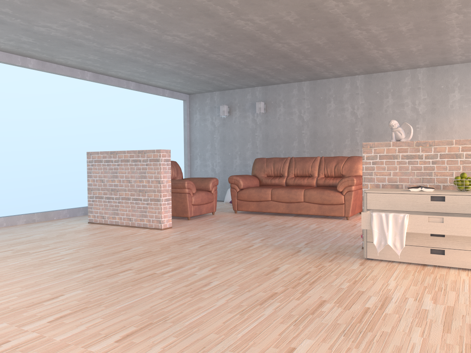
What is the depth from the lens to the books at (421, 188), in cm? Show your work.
Edges: (408, 188), (434, 188)
Real span across the view ≈ 22.6 cm
Span in the image = 434 − 408 = 26 px
Focal length ≈ 410 px
Distance from the camera = focal length × real span ÷ span in the image = 410 × 22.6 ÷ 26 = 356.4 cm
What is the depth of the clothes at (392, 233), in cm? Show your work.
Edges: (398, 213), (398, 256)
Real span across the view ≈ 34.6 cm
Span in the image = 256 − 213 = 43 px
Distance from the camera = focal length × real span ÷ span in the image = 410 × 34.6 ÷ 43 = 329.9 cm
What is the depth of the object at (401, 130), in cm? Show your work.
Edges: (391, 130), (413, 130)
Real span across the view ≈ 21.3 cm
Span in the image = 413 − 391 = 22 px
Distance from the camera = focal length × real span ÷ span in the image = 410 × 21.3 ÷ 22 = 397.0 cm
